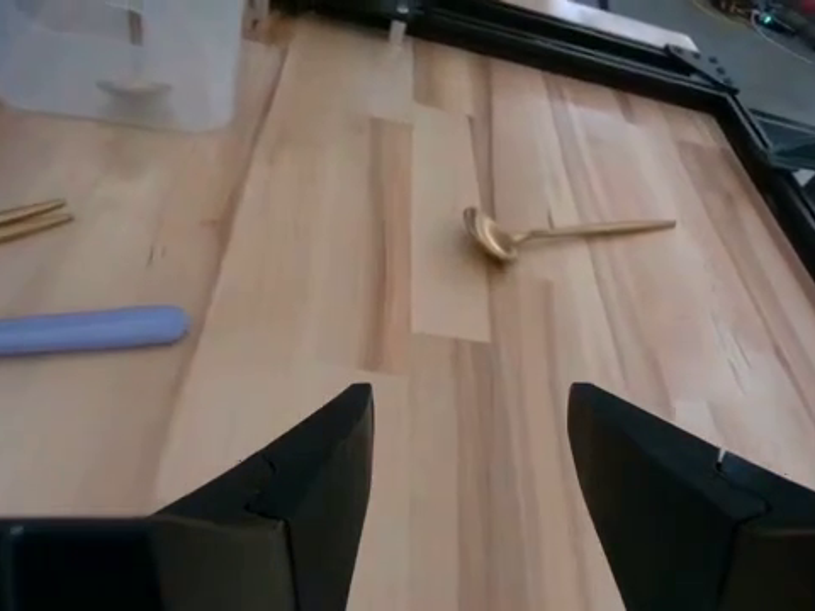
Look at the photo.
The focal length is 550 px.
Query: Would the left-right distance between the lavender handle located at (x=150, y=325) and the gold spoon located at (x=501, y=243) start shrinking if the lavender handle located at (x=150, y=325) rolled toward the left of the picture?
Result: no
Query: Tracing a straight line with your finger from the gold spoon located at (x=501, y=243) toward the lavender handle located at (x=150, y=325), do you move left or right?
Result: left
